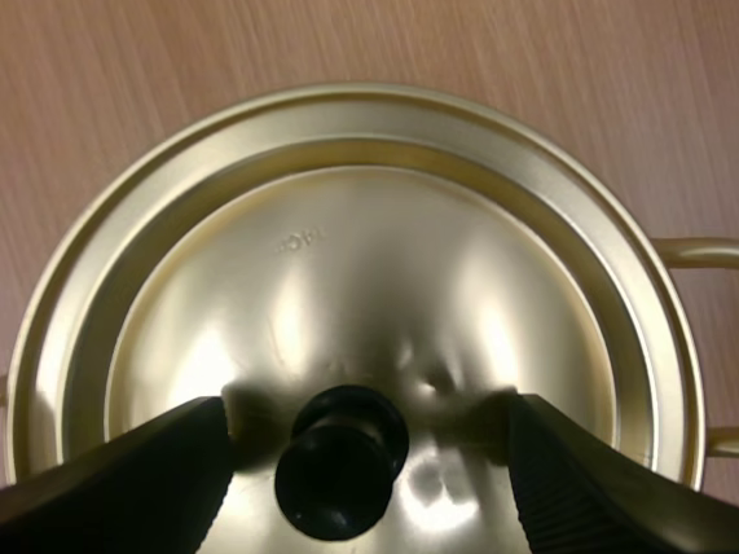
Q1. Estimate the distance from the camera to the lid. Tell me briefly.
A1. About 13.2 cm from the camera.

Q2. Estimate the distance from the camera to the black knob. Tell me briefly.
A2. About 9.9 cm from the camera.

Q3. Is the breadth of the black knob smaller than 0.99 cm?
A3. No

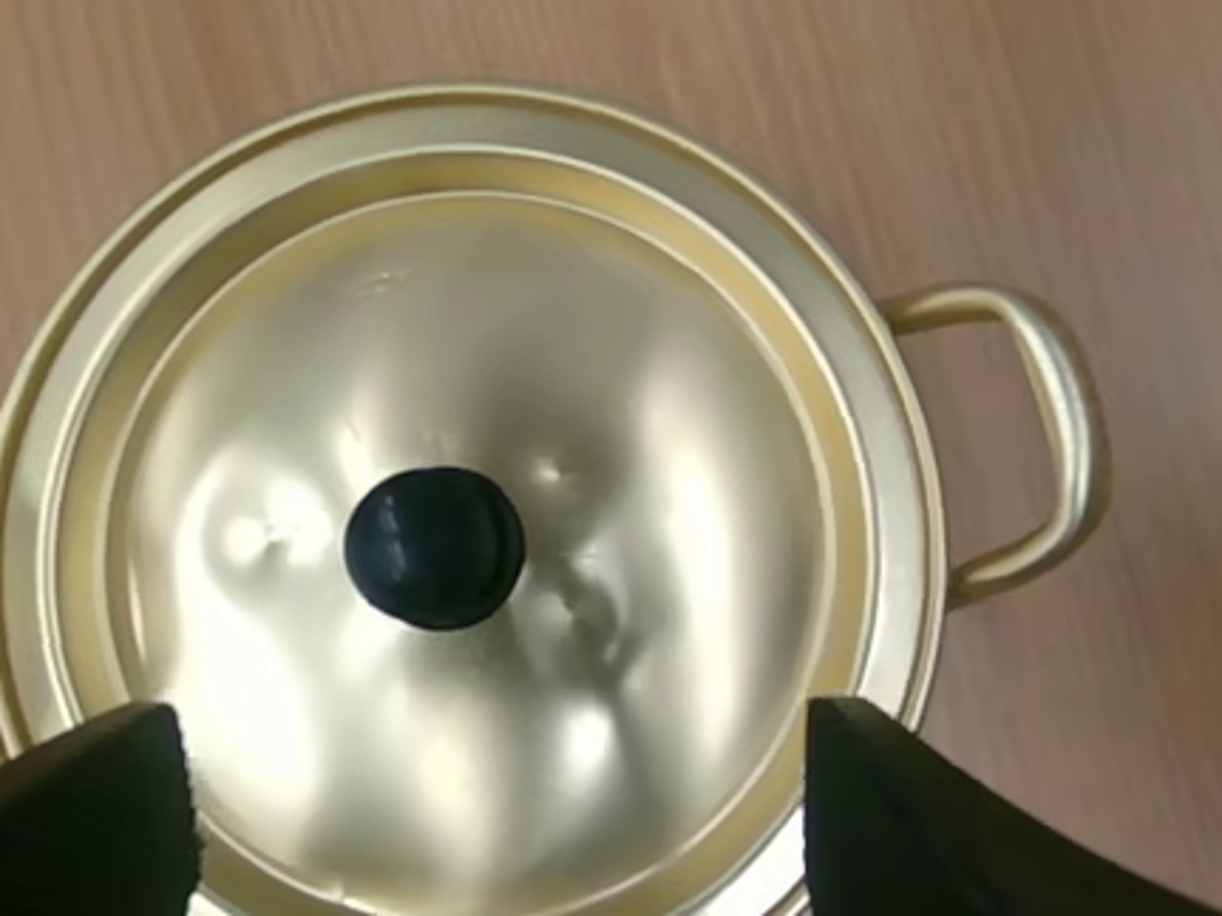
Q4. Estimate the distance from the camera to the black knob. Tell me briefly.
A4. About 16.8 cm from the camera.

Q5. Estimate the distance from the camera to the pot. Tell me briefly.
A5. About 20.4 cm from the camera.

